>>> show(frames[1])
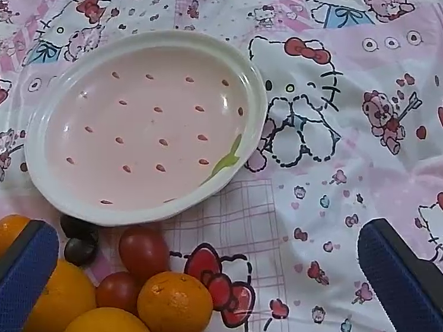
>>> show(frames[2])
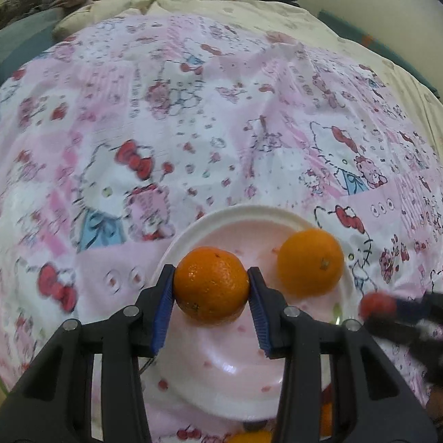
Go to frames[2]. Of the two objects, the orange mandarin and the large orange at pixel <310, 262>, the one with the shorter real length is the orange mandarin.
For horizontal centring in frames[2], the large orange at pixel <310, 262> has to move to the left.
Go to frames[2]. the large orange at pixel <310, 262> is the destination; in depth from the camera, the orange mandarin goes farther
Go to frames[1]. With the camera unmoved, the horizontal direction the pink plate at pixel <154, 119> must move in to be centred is right.
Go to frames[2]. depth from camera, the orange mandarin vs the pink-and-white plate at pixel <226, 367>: closer
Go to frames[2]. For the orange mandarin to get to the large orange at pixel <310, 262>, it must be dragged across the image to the right.
